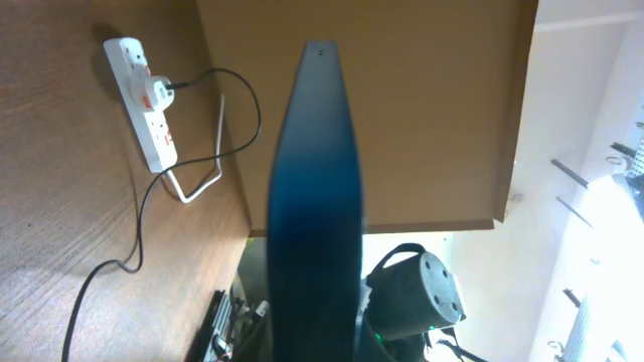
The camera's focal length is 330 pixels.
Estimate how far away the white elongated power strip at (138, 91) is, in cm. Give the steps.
Actual size ≈ 20.2 cm
Opposite edges: (119, 38), (167, 167)
Apparent size = sqrt((167 - 119)^2 + (167 - 38)^2) = 138 px
Depth = focal length * actual size / apparent size = 330 * 20.2 / 138 = 48.3 cm
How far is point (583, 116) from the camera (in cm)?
245.7
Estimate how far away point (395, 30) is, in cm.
78.6
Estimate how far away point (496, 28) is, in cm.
77.0
